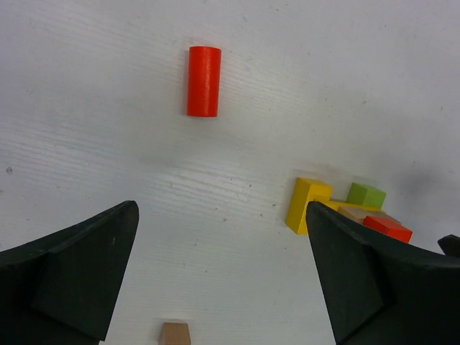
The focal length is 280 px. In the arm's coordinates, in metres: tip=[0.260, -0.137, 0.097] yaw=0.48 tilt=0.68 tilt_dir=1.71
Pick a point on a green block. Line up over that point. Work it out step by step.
Green block: pixel (361, 194)
Where the gripper would land: (192, 179)
Error right in the picture ~ 0.168 m
Error up in the picture ~ -0.023 m
Picture right, in the arm's axes = (cos(yaw), sin(yaw)) = (cos(0.48), sin(0.48)) = (0.887, 0.462)
Picture up, in the arm's axes = (-sin(yaw), cos(yaw)) = (-0.462, 0.887)
Move = error right * picture right + error up * picture up = 0.168 * (0.887, 0.462) + (-0.023) * (-0.462, 0.887) = (0.160, 0.057) m
New position = tip + move = (0.260, -0.137) + (0.160, 0.057) = (0.420, -0.080) m
Distance to move = sqrt(0.160**2 + 0.057**2) = 0.170 m
Lined up already (within 0.02 m)? 0.170 >= 0.02, so no
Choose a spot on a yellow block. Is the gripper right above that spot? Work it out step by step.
Yellow block: pixel (309, 190)
Where the gripper would land: (192, 179)
Error right in the picture ~ 0.103 m
Error up in the picture ~ -0.012 m
Picture right, in the arm's axes = (cos(yaw), sin(yaw)) = (cos(0.48), sin(0.48)) = (0.887, 0.462)
Picture up, in the arm's axes = (-sin(yaw), cos(yaw)) = (-0.462, 0.887)
Move = error right * picture right + error up * picture up = 0.103 * (0.887, 0.462) + (-0.012) * (-0.462, 0.887) = (0.097, 0.037) m
New position = tip + move = (0.260, -0.137) + (0.097, 0.037) = (0.357, -0.100) m
Distance to move = sqrt(0.097**2 + 0.037**2) = 0.104 m
Lined up (within 0.02 m)? 0.104 >= 0.02, so no
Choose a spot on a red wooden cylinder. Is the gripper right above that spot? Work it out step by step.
Red wooden cylinder: pixel (203, 57)
Where the gripper would land: (192, 179)
Error right in the picture ~ 0.007 m
Error up in the picture ~ 0.096 m
Picture right, in the arm's axes = (cos(yaw), sin(yaw)) = (cos(0.48), sin(0.48)) = (0.887, 0.462)
Picture up, in the arm's axes = (-sin(yaw), cos(yaw)) = (-0.462, 0.887)
Move = error right * picture right + error up * picture up = 0.007 * (0.887, 0.462) + 0.096 * (-0.462, 0.887) = (-0.038, 0.088) m
New position = tip + move = (0.260, -0.137) + (-0.038, 0.088) = (0.222, -0.049) m
Distance to move = sqrt((-0.038)**2 + 0.088**2) = 0.096 m
Lined up (within 0.02 m)? 0.096 >= 0.02, so no
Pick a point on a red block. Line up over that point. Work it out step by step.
Red block: pixel (385, 226)
Where the gripper would land: (192, 179)
Error right in the picture ~ 0.143 m
Error up in the picture ~ -0.031 m
Picture right, in the arm's axes = (cos(yaw), sin(yaw)) = (cos(0.48), sin(0.48)) = (0.887, 0.462)
Picture up, in the arm's axes = (-sin(yaw), cos(yaw)) = (-0.462, 0.887)
Move = error right * picture right + error up * picture up = 0.143 * (0.887, 0.462) + (-0.031) * (-0.462, 0.887) = (0.141, 0.039) m
New position = tip + move = (0.260, -0.137) + (0.141, 0.039) = (0.401, -0.098) m
Distance to move = sqrt(0.141**2 + 0.039**2) = 0.146 m
Lined up already (within 0.02 m)? 0.146 >= 0.02, so no
